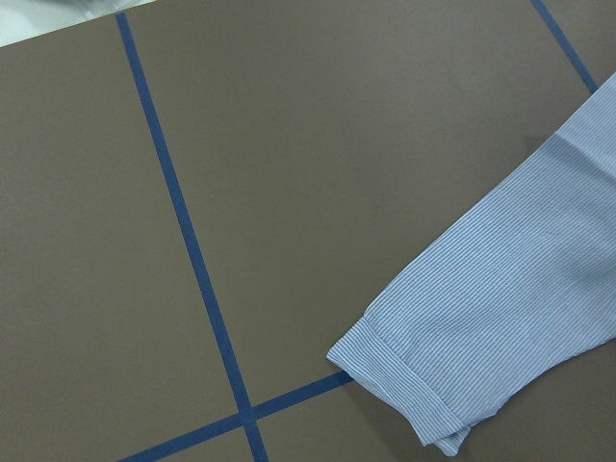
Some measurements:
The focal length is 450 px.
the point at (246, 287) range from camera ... 365 millimeters
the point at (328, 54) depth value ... 430 millimeters
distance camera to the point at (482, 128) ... 409 millimeters
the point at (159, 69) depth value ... 423 millimeters
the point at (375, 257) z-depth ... 374 millimeters
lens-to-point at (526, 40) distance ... 437 millimeters
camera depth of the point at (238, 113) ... 411 millimeters
